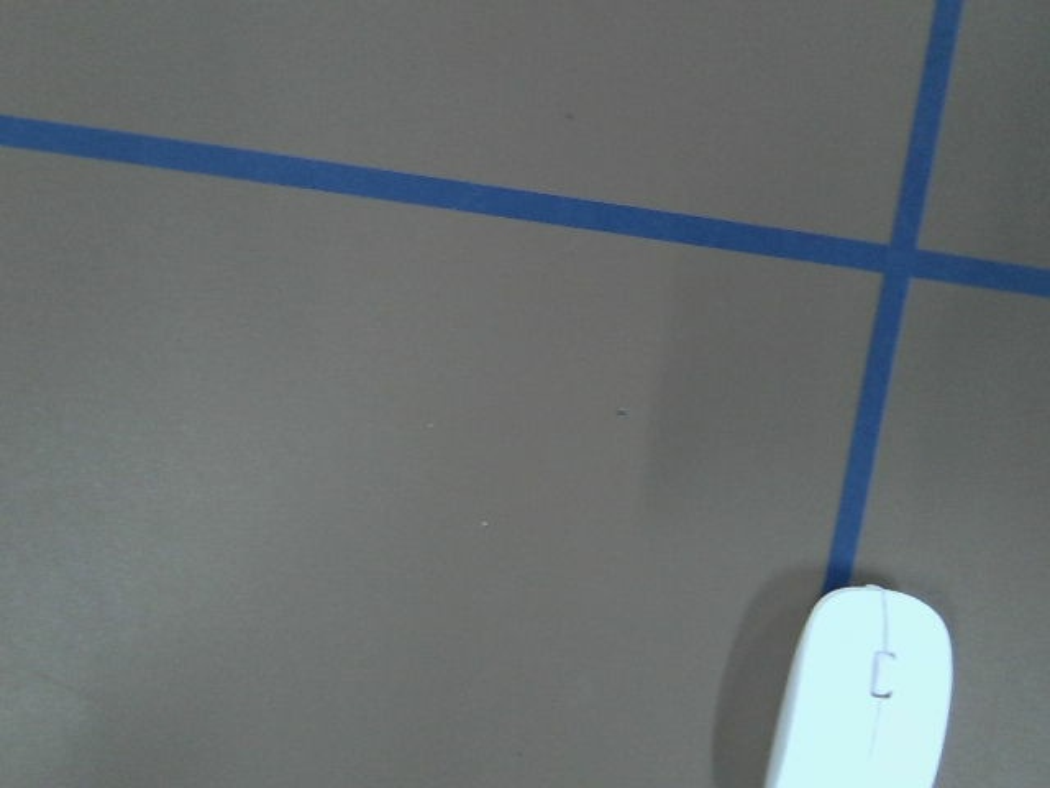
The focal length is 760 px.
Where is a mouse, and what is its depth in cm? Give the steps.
Pixel: (865, 705)
Edge pixels: (788, 680), (949, 712)
Size in pixels = √((949 − 788)² + (712 − 680)²) = 164 px
Actual size ≈ 5.8 cm
Distance from the camera = focal length × actual size / size in pixels = 760 × 5.8 / 164 = 26.9 cm
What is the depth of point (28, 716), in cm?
27.5
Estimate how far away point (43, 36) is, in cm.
25.1
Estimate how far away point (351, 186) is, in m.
0.26
